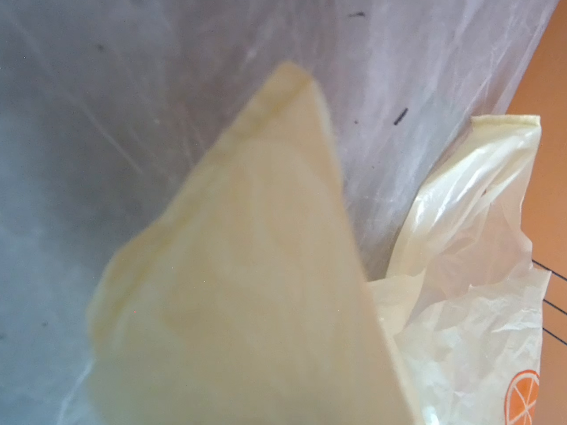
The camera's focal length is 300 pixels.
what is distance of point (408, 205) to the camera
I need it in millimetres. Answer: Roughly 228 mm.
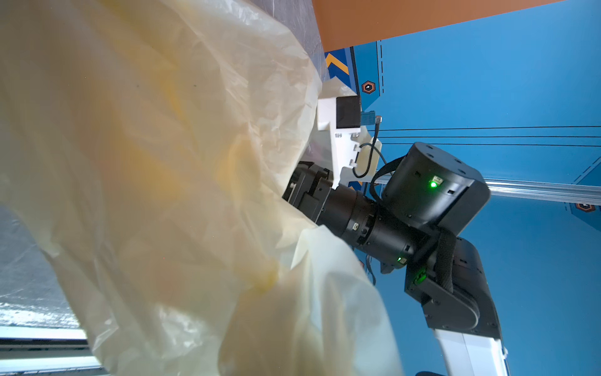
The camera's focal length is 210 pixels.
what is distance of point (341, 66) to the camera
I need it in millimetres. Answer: Roughly 680 mm.
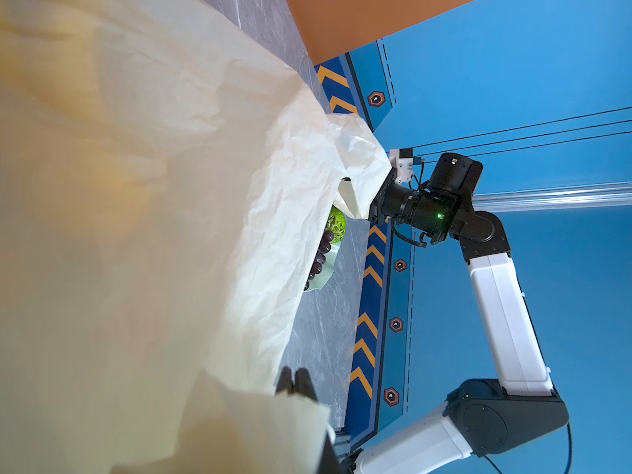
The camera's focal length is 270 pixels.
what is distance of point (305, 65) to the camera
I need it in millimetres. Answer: Roughly 595 mm.
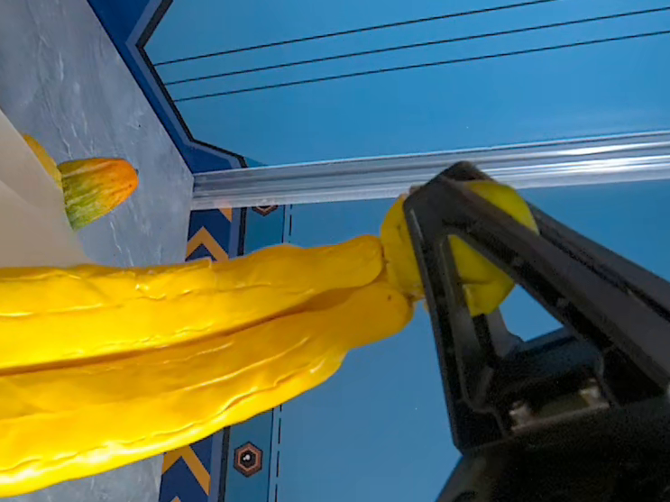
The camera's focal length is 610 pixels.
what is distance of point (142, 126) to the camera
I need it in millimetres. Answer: Roughly 777 mm.
